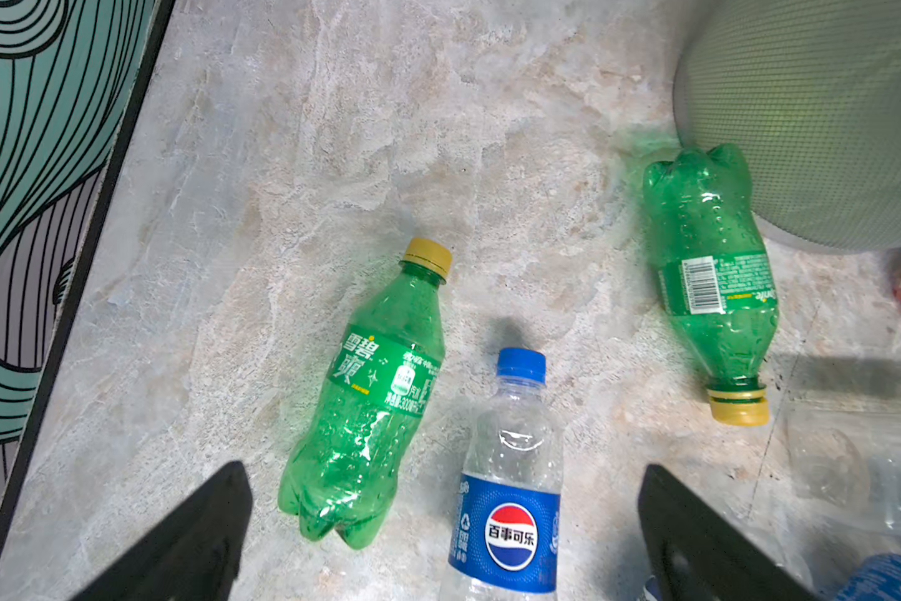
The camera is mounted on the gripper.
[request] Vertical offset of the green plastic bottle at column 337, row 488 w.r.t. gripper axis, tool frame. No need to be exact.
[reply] On the wrist cam picture, the green plastic bottle at column 337, row 488 is away from where the fingers aim, vertically, by 12 centimetres down.
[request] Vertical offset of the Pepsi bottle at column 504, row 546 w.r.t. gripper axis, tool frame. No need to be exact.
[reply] On the wrist cam picture, the Pepsi bottle at column 504, row 546 is away from where the fingers aim, vertically, by 13 centimetres down.
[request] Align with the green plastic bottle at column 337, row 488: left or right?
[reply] To center on the green plastic bottle at column 337, row 488, the arm must translate left.
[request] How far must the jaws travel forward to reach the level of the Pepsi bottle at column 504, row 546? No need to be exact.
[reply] The fingertips would draw even with the Pepsi bottle at column 504, row 546 after a forward move of 6 centimetres.
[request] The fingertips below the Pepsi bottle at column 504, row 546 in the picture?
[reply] No.
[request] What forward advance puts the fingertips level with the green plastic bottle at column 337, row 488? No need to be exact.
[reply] The along-axis distance from the fingertips to the green plastic bottle at column 337, row 488 works out to 8 centimetres.
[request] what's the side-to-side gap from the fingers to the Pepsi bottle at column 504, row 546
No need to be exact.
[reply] The TCP must translate sideways to align with the Pepsi bottle at column 504, row 546, by 3 centimetres to the right.
